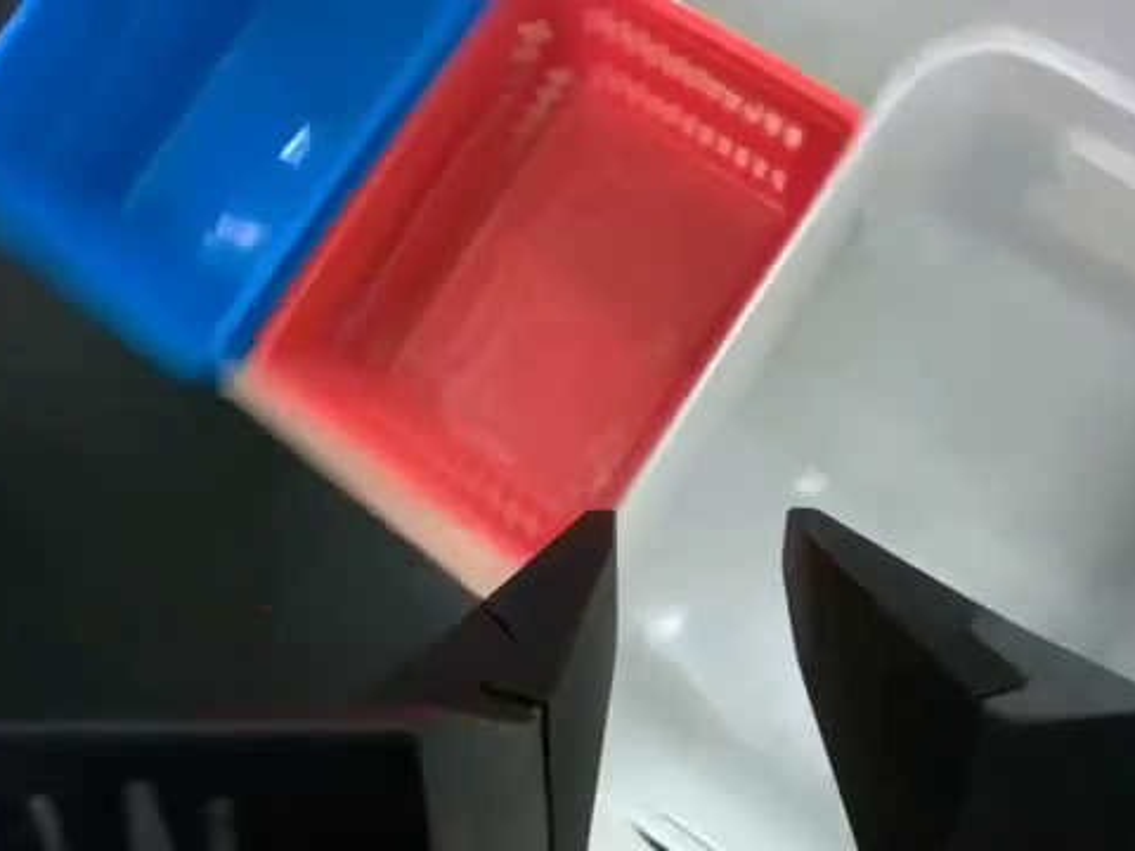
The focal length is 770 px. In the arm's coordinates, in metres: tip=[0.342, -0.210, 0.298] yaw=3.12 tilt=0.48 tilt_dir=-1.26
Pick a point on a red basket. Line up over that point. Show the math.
Red basket: at (537, 268)
Going straight down, the gripper lands at: (755, 520)
Offset right in the picture ~ -0.081 m
Offset up in the picture ~ 0.095 m
Picture right, in the arm's axes = (cos(yaw), sin(yaw)) = (cos(3.12), sin(3.12)) = (-1.000, 0.022)
Picture up, in the arm's axes = (-sin(yaw), cos(yaw)) = (-0.022, -1.000)
Move = offset right * picture right + offset up * picture up = -0.081 * (-1.000, 0.022) + 0.095 * (-0.022, -1.000) = (0.079, -0.097) m
Goal = tip + move = (0.342, -0.210) + (0.079, -0.097) = (0.421, -0.307) m
Distance to move = sqrt(0.079**2 + (-0.097)**2) = 0.125 m
Lined up before moving (within 0.02 m)? 0.125 >= 0.02, so no
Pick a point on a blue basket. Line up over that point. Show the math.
Blue basket: at (232, 133)
Going straight down, the gripper lands at: (755, 520)
Offset right in the picture ~ -0.207 m
Offset up in the picture ~ 0.154 m
Picture right, in the arm's axes = (cos(yaw), sin(yaw)) = (cos(3.12), sin(3.12)) = (-1.000, 0.022)
Picture up, in the arm's axes = (-sin(yaw), cos(yaw)) = (-0.022, -1.000)
Move = offset right * picture right + offset up * picture up = -0.207 * (-1.000, 0.022) + 0.154 * (-0.022, -1.000) = (0.204, -0.159) m
Goal = tip + move = (0.342, -0.210) + (0.204, -0.159) = (0.546, -0.369) m
Distance to move = sqrt(0.204**2 + (-0.159)**2) = 0.259 m
Lined up before moving (within 0.02 m)? 0.259 >= 0.02, so no
